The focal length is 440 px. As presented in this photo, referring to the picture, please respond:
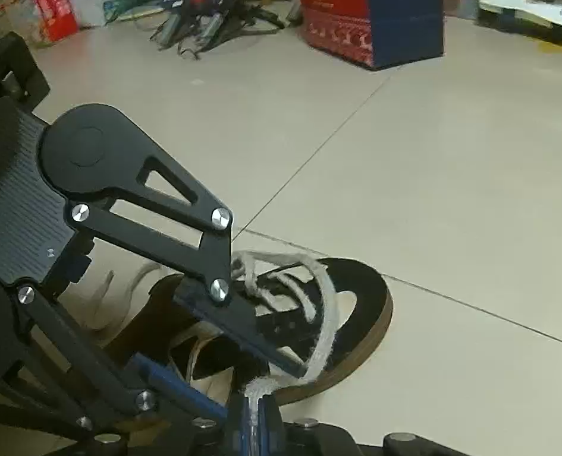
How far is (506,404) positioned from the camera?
268mm

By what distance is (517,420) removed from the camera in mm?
257

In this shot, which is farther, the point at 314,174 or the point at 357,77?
the point at 357,77

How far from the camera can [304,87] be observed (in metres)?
0.691

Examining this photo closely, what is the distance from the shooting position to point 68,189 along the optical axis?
0.157 m

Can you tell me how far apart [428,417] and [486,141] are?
384 mm

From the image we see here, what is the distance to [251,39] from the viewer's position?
0.953 meters

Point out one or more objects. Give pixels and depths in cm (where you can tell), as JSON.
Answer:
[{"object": "black shoe", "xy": [355, 311], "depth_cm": 29.9}, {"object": "whitish lace", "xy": [326, 329]}]

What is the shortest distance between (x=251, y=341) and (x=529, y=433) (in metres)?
0.218

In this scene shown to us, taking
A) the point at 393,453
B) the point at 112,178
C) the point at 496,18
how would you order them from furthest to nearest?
the point at 496,18 > the point at 112,178 > the point at 393,453

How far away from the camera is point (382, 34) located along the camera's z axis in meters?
0.684

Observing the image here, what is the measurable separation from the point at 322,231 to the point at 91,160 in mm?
288

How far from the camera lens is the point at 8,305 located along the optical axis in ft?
0.485

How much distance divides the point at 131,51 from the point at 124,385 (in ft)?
3.702

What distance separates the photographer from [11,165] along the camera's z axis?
151mm

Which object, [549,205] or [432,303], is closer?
[432,303]

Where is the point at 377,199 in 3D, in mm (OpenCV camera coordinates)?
(100, -31, 453)

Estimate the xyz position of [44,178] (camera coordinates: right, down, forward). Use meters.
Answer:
(-0.091, -0.022, 0.156)
